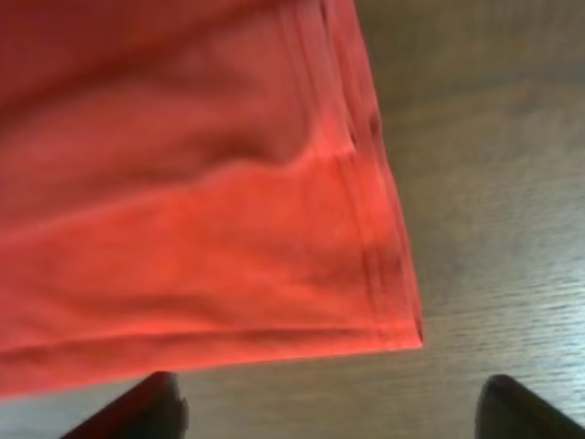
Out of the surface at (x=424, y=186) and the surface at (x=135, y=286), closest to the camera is the surface at (x=424, y=186).
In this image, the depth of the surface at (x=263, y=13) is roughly 18.0 centimetres.
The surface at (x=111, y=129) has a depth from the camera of 20.1 centimetres.
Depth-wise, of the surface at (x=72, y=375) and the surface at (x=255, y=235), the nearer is the surface at (x=255, y=235).
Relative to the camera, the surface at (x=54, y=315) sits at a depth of 22.8 centimetres.
